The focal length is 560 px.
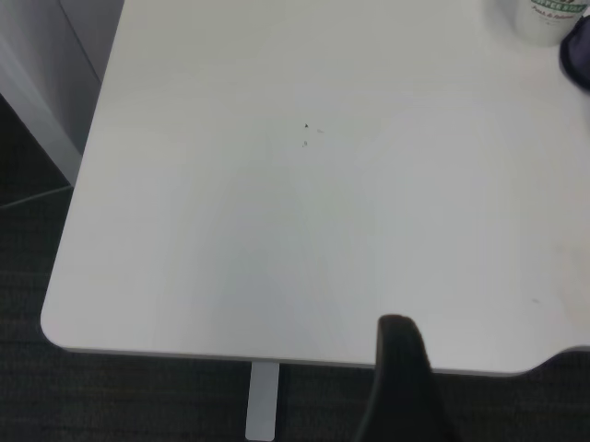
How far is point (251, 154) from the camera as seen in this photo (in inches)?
22.21

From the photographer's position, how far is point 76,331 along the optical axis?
0.490m

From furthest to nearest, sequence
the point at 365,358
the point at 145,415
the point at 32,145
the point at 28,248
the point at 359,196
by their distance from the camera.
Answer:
1. the point at 32,145
2. the point at 28,248
3. the point at 145,415
4. the point at 359,196
5. the point at 365,358

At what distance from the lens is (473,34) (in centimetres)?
62.1

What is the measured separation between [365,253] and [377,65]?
0.221 meters

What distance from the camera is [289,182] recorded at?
1.797 feet

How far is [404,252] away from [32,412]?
1.235 metres

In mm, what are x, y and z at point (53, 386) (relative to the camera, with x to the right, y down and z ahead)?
(-615, 395, 1418)

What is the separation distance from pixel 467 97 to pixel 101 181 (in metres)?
0.378

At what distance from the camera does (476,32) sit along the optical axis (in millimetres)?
622

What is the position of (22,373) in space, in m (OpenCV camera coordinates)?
(-0.701, 0.368, 1.437)

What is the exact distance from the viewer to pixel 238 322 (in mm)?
488

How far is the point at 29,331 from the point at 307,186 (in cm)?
121.9

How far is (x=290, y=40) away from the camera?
2.062 ft

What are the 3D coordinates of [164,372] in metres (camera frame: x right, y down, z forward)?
(-0.342, 0.363, 1.420)

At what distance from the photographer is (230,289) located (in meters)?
0.501

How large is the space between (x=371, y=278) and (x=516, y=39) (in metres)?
0.323

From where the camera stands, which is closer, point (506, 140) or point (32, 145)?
point (506, 140)

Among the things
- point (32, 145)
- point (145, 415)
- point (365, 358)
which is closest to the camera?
point (365, 358)

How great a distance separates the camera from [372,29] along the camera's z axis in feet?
2.067

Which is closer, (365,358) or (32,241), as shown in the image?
(365,358)

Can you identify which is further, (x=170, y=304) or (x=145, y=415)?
(x=145, y=415)

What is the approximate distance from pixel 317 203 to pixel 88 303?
22.4 cm
